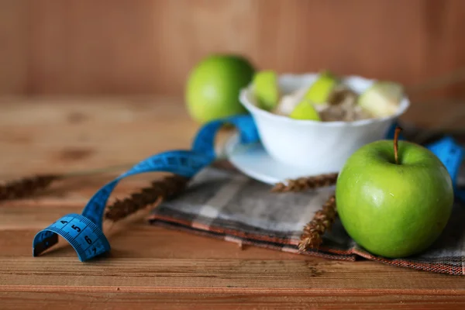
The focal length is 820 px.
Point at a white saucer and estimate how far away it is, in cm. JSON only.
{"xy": [260, 163], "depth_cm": 66.5}
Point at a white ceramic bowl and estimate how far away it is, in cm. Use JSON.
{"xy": [315, 134], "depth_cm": 62.2}
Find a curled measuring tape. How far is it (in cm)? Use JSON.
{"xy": [163, 162], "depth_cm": 63.0}
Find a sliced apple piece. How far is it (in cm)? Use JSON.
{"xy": [381, 98], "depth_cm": 64.7}
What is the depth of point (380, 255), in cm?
55.0
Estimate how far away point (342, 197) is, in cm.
54.5
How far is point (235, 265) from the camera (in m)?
0.550
